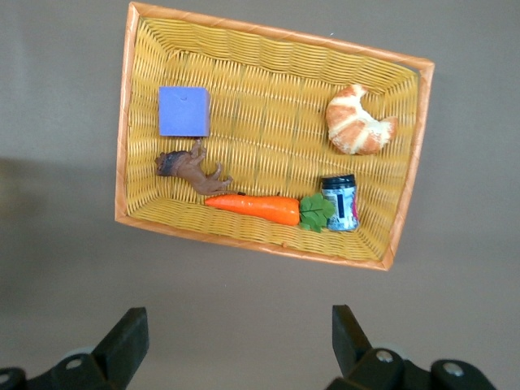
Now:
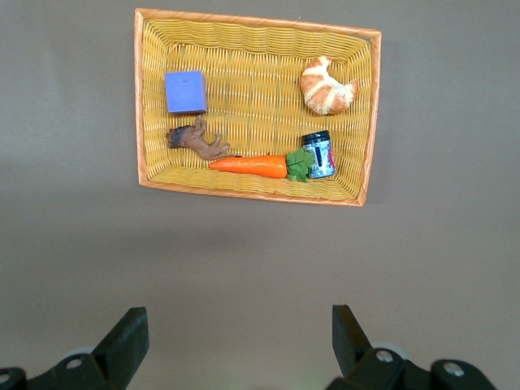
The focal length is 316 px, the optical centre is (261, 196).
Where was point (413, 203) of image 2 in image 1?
[444, 267]
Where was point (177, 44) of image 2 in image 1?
[179, 50]
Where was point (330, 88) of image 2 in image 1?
[363, 124]
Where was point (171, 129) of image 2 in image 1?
[162, 153]
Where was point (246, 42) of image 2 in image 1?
[265, 57]
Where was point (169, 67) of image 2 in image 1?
[167, 77]
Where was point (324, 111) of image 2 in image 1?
[352, 151]
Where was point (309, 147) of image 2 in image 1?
[329, 193]
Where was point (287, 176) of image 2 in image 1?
[298, 224]
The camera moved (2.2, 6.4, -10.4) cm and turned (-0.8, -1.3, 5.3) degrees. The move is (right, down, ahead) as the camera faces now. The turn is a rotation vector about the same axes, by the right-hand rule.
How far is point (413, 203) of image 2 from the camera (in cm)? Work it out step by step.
Match in image 1: (444, 267)
Lens distortion: small
With the camera's turn undone = (444, 267) rotated by (0.8, 1.3, -5.3) degrees = (459, 246)
Shift in x = 459 - 413 = 46 px
Pixels from centre = 459 - 261 = 198 px
Depth = (focal length · move right - pixels from centre · move ahead) / shift = (316 · 2.2 - 198 · (-10.4)) / 46 = (695.2 - (-2059.2)) / 46 = 2754.4 / 46 = 59.9 cm
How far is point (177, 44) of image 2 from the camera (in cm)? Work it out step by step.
Match in image 1: (179, 50)
Lens distortion: small
With the camera's turn undone = (179, 50) rotated by (0.8, 1.3, -5.3) degrees = (173, 53)
Shift in y = 53 - 44 = 9 px, too small to triangulate
Depth ≈ 54.6 cm
